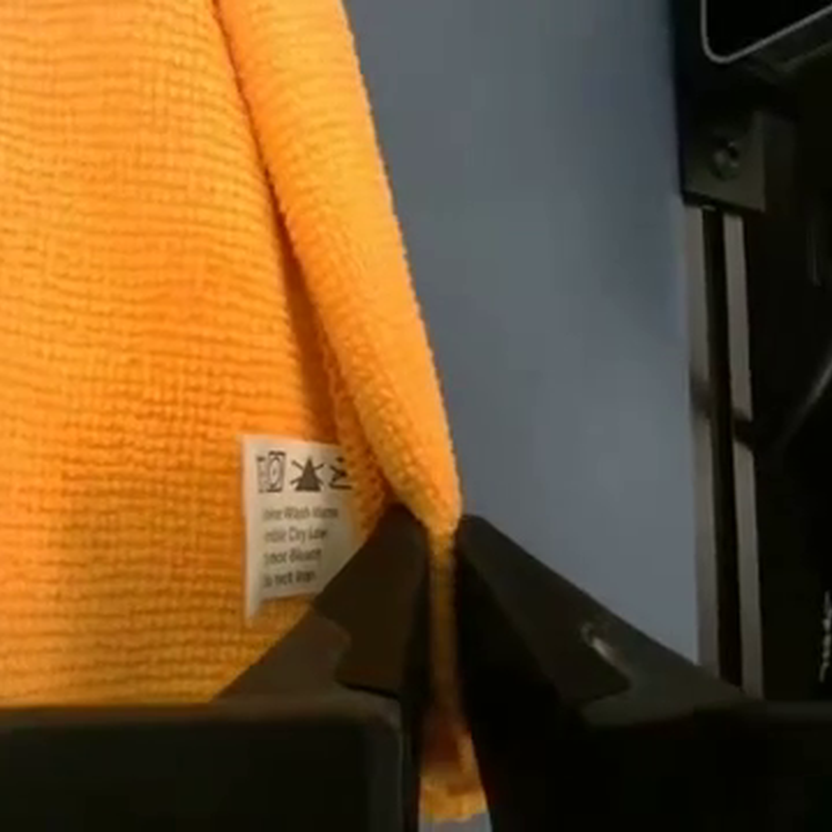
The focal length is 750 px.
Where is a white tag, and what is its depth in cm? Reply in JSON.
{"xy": [303, 521], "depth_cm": 10.5}
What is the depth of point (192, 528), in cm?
10.0
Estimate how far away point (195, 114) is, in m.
0.10
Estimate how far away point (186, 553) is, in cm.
9.9
